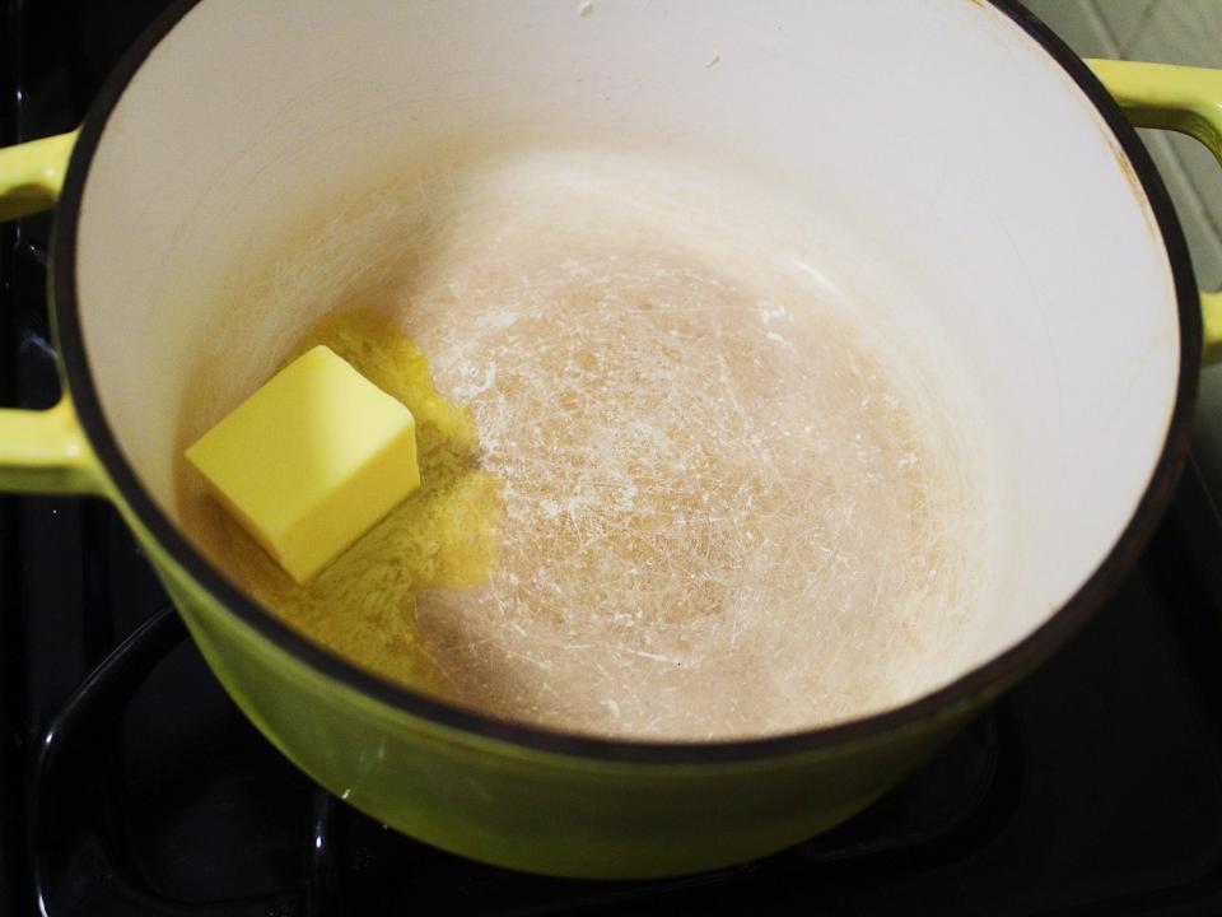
Say how far the butter block near column 311, row 460 is from the spot at column 52, row 543. 0.061 m
Let me know whether the butter block is farther from the camera than 0.2 m. Reply YES or NO. YES
What's the distance between the spot at column 782, row 213 and the spot at column 852, row 198? 0.022 m
Is the spot at column 782, row 213 nearer the camera than the spot at column 52, row 543 is? Reply YES or NO. NO
Find the depth of the spot at column 1143, row 320. 0.370 m
